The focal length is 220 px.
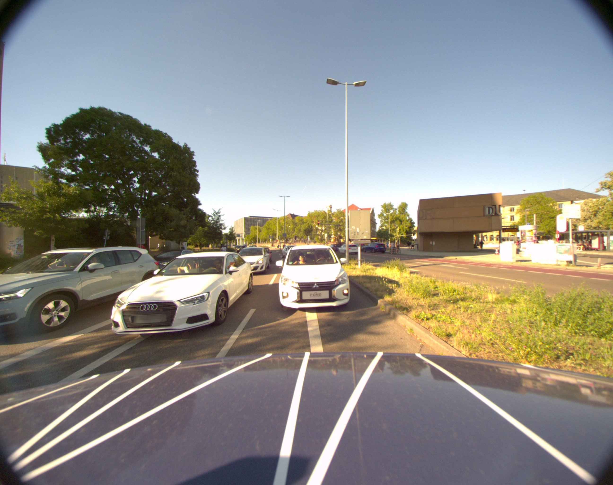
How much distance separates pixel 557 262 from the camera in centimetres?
1200

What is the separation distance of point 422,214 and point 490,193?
7.81 metres

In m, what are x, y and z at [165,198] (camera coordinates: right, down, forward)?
(-18.22, -5.97, 27.59)

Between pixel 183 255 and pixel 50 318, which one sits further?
pixel 183 255

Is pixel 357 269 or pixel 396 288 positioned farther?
pixel 357 269

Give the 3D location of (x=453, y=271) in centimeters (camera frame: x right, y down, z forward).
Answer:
(799, 146, 1182)

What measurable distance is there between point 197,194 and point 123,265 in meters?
33.9

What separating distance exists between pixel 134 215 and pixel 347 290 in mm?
34403

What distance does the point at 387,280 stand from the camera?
8.52 meters

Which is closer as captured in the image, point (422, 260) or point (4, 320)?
point (4, 320)

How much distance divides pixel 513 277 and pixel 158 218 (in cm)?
3276

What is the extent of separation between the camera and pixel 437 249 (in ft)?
108

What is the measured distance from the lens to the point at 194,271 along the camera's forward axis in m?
5.48

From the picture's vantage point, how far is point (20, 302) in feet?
12.3

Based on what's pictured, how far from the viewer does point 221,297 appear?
4322mm

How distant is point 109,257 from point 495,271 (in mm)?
16709

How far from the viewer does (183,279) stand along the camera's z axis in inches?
214

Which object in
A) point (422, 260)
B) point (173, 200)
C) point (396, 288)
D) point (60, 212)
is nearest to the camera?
point (396, 288)

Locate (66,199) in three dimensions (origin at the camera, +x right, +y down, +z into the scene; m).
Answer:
(-10.86, -2.05, 9.69)

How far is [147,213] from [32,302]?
87.0 ft

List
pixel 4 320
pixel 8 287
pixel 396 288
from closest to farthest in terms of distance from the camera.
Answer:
pixel 4 320 < pixel 8 287 < pixel 396 288

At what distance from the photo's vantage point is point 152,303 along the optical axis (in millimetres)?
3575

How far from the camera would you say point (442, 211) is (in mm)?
29500
